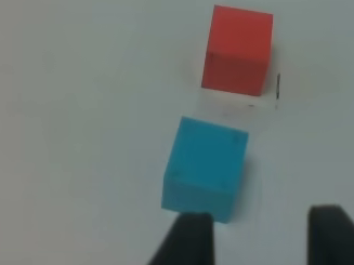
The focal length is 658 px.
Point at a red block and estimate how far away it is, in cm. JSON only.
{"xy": [238, 50], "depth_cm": 40.6}
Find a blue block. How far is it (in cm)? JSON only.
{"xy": [205, 168], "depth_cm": 35.8}
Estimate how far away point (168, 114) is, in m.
0.415
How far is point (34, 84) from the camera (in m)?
0.414
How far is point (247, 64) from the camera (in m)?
0.407
